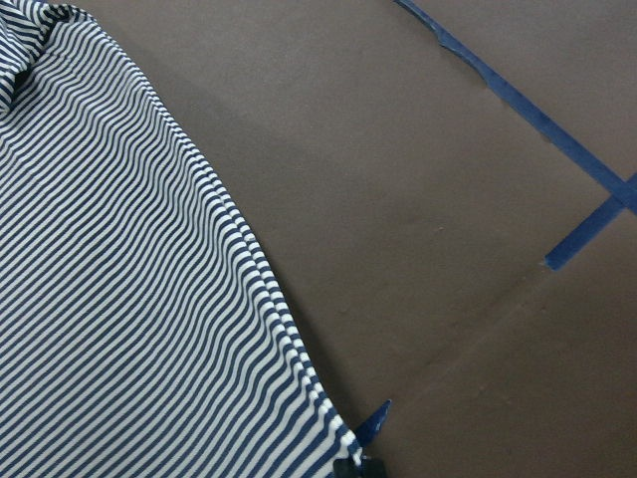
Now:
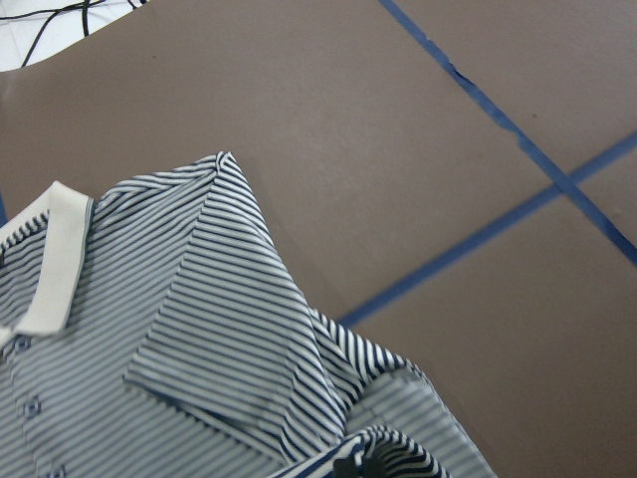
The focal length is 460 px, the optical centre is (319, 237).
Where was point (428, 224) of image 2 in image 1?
out of view
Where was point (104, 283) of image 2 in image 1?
out of view
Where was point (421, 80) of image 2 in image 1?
out of view
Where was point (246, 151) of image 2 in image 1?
out of view
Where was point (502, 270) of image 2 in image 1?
out of view
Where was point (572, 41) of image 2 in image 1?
out of view
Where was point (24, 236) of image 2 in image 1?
out of view
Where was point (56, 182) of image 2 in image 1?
out of view
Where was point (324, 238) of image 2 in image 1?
out of view
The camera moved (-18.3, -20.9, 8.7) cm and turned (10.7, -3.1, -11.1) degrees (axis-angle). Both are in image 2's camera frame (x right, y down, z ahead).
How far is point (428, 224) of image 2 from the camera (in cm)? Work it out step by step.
In image 1: out of view, so can't triangulate
Estimated depth ~ 33.5 cm
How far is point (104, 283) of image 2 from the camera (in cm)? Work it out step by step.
In image 1: out of view, so can't triangulate
Estimated depth ~ 36.0 cm
